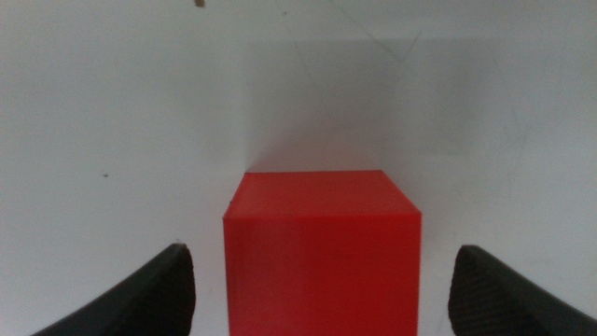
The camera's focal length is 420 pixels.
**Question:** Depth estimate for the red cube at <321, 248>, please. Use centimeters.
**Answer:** 11.0 cm.

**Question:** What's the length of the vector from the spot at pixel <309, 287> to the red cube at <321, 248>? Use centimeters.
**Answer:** 1.2 cm.

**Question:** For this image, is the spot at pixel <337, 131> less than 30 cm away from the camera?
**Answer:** Yes.

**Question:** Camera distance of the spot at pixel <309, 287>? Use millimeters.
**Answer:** 112 mm.

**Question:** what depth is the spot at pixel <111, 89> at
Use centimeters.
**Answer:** 15.0 cm.

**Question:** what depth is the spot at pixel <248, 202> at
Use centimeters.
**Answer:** 12.3 cm.

